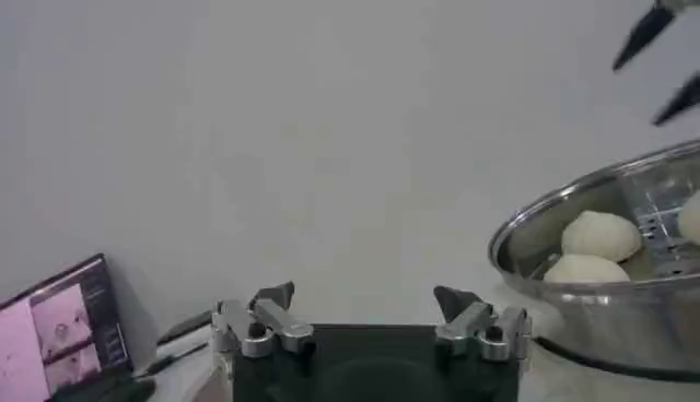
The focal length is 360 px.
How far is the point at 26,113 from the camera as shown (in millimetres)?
712

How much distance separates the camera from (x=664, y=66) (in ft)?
1.861

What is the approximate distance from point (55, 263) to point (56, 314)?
0.107 metres

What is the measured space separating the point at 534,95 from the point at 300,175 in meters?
0.429

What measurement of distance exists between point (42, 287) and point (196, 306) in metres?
0.321

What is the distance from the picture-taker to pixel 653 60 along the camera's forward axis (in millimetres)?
568

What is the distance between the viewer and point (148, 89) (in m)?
0.680

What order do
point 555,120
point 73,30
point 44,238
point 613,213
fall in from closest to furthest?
point 613,213
point 555,120
point 73,30
point 44,238

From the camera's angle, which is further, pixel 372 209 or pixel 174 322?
pixel 174 322

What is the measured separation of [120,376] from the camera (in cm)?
67.8

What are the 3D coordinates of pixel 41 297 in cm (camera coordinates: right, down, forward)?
(-63.4, 19.9, 74.0)

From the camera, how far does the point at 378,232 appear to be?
0.682 metres

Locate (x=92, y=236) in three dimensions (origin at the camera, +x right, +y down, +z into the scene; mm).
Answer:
(-532, 73, 746)

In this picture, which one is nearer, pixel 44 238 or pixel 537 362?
pixel 537 362

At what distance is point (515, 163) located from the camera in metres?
0.626

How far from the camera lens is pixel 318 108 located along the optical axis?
2.140 feet

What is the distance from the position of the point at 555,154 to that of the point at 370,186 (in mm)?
322

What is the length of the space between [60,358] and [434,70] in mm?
903

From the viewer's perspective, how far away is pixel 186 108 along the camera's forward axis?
679 millimetres

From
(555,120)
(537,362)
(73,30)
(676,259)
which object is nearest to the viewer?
(537,362)

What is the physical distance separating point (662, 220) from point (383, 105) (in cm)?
42.0

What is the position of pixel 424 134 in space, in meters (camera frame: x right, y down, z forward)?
(0.137, -0.118, 0.638)

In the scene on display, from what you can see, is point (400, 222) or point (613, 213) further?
point (400, 222)
